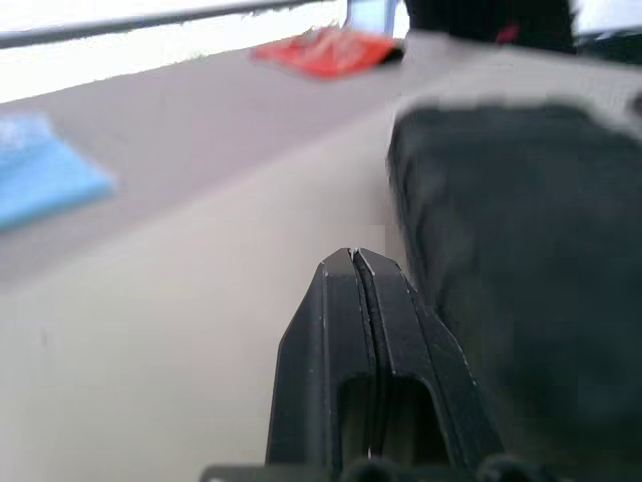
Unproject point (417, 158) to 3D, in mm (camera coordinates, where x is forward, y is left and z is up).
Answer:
(220, -53, 48)

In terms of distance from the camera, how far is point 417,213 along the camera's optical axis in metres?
0.198

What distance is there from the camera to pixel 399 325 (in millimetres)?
66

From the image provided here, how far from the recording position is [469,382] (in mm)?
60

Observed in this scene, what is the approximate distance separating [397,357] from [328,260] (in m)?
0.027

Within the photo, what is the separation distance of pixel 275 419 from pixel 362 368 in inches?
0.58

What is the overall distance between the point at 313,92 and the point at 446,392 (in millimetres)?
419

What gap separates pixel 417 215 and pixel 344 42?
473 millimetres

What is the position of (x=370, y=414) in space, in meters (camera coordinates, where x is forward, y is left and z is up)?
(0.063, -0.008, -0.027)

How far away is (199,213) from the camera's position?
24.8cm

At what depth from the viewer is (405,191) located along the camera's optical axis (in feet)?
0.708

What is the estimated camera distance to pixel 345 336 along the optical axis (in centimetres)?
6.4

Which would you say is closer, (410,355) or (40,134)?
(410,355)

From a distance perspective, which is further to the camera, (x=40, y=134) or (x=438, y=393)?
(x=40, y=134)

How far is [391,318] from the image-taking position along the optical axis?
0.067m

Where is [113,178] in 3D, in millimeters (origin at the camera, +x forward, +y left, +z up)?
(287, 152, 48)

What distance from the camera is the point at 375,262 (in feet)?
0.262

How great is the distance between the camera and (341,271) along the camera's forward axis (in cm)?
7.6

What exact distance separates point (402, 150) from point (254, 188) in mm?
103

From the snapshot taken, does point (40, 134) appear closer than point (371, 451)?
No
